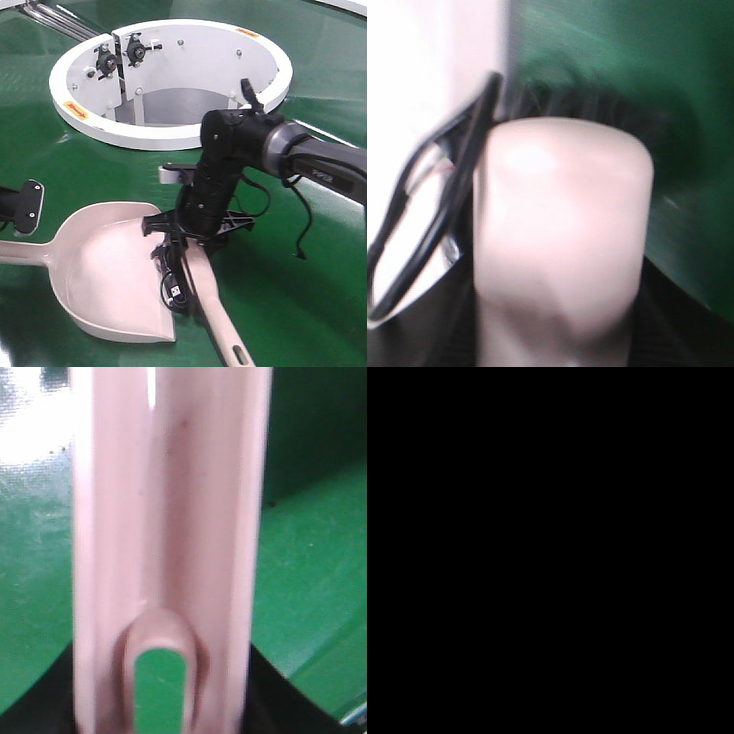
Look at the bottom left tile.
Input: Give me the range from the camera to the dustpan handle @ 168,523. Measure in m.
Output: 0.12
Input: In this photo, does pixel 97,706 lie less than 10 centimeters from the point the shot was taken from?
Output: Yes.
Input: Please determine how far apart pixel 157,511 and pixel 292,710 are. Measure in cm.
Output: 6
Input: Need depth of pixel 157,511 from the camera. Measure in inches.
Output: 5
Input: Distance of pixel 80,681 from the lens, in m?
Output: 0.09
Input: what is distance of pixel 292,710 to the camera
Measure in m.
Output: 0.08
